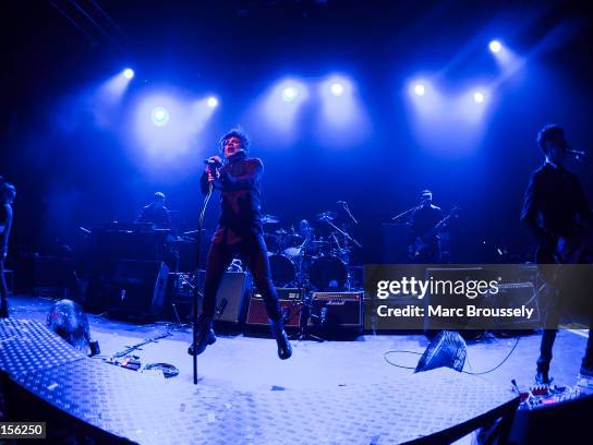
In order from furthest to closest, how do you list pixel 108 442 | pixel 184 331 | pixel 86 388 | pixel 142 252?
pixel 142 252 > pixel 184 331 > pixel 86 388 > pixel 108 442

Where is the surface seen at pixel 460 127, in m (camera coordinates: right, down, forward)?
(5.52, -3.21, 11.78)

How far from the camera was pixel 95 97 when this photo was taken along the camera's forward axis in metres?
11.4

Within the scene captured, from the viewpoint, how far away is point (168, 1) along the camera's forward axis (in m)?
8.73

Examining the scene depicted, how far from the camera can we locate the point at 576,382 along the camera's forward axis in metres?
3.37

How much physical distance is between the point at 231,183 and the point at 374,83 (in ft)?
31.9

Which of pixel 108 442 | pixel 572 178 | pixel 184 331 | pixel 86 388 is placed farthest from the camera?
pixel 184 331

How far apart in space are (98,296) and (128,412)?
7612 millimetres

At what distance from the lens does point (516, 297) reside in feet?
19.9

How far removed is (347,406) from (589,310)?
129 inches

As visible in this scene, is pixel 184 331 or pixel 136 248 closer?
pixel 184 331

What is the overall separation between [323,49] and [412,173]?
16.6 ft

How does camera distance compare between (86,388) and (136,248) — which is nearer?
(86,388)

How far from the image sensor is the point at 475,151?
38.7ft

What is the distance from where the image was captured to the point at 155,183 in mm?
13024

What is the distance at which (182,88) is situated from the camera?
12.2 m

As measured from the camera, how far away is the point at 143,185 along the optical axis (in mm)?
12986

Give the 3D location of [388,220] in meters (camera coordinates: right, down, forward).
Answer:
(3.25, -0.06, 12.38)

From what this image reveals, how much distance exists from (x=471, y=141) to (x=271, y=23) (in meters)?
7.42

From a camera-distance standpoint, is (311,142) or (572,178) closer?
(572,178)

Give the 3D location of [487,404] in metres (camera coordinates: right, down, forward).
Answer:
(0.69, 0.65, 1.26)

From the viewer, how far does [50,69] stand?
9.95 meters

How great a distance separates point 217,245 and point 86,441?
234cm
